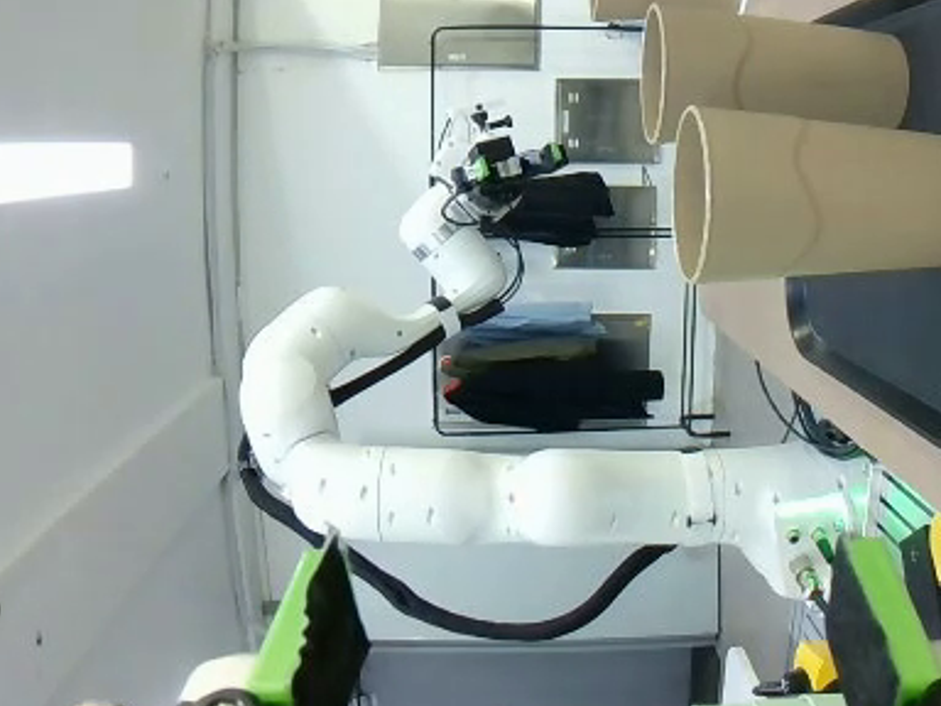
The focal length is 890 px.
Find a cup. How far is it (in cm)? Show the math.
Position in the image: (782, 194)
Opposite edges: (840, 123), (840, 273)
Size in pixels = 273 - 123 = 150 px
True size ≈ 7.2 cm
Depth = focal length · true size / size in pixels = 890 · 7.2 / 150 = 42.7 cm
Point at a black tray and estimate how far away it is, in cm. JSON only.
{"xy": [920, 341], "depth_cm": 50.7}
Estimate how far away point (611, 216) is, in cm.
401.2
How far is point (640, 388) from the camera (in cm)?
402.2
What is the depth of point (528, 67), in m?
4.162
